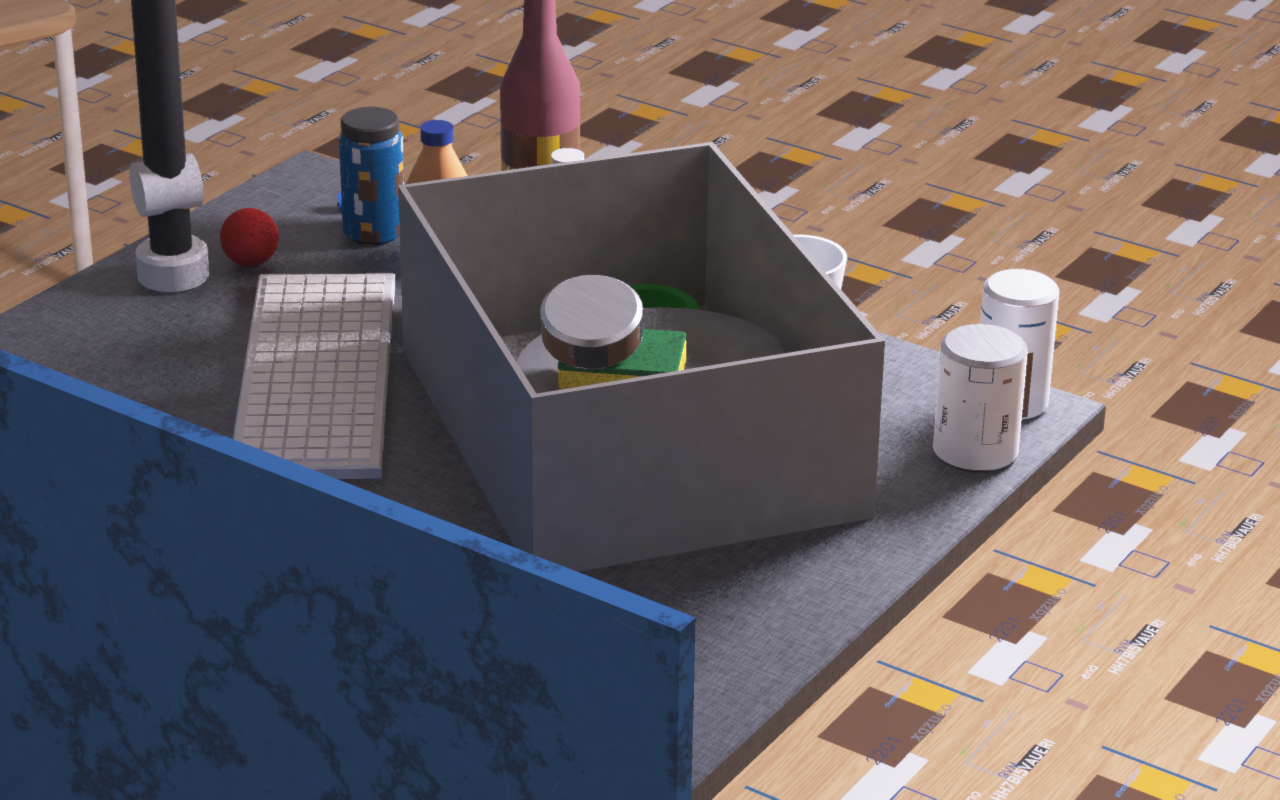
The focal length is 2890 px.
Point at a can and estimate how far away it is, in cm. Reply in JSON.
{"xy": [979, 398], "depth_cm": 245.1}
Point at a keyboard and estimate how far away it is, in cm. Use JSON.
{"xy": [319, 371], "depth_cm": 259.9}
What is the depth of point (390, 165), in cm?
281.1
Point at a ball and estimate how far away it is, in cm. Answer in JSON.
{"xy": [249, 237], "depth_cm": 277.4}
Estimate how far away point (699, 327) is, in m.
2.537
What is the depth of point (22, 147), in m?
4.897
